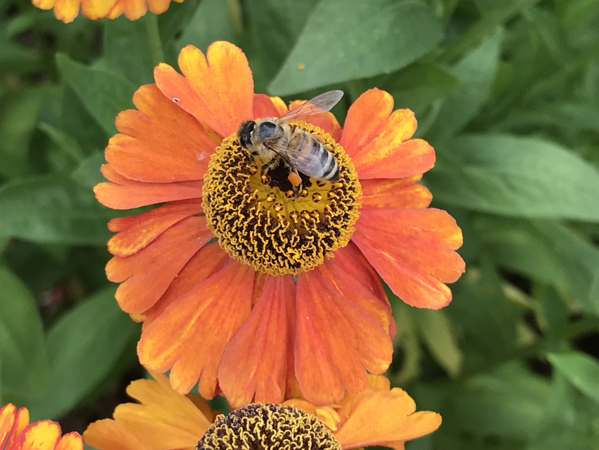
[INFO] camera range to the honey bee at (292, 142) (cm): 10.7
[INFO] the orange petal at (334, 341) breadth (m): 0.011
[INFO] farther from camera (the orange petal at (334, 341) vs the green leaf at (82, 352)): green leaf
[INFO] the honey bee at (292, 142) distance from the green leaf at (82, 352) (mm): 57
